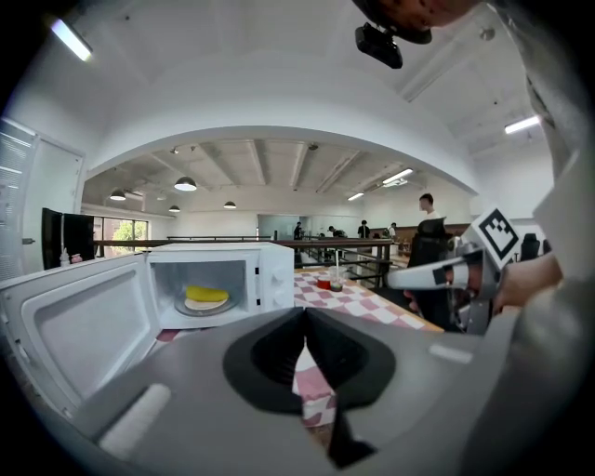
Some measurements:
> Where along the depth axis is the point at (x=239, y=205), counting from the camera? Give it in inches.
~164.2 inches
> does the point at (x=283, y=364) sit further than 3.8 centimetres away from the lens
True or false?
True
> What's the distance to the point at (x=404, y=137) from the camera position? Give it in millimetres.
~1352 millimetres
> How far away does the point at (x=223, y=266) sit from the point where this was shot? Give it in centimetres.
~58.2 centimetres
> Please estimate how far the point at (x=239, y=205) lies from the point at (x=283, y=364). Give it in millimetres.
~4646 millimetres
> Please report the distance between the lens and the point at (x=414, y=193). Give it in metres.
~3.635 metres
